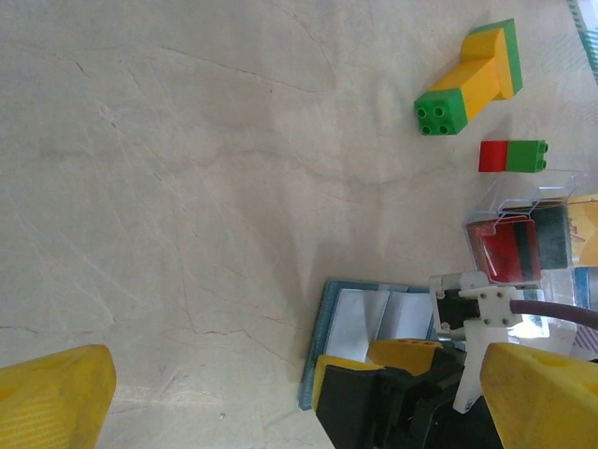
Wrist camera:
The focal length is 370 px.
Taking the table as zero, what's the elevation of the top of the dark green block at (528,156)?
51 millimeters
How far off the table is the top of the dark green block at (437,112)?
32 millimeters
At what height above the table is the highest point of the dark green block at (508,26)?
33 millimeters
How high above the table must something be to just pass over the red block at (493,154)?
19 millimeters
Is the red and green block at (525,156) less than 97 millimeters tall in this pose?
yes
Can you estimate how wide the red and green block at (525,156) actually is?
31 millimeters
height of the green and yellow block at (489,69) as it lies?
32 millimeters
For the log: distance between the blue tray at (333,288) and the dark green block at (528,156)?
246 millimeters
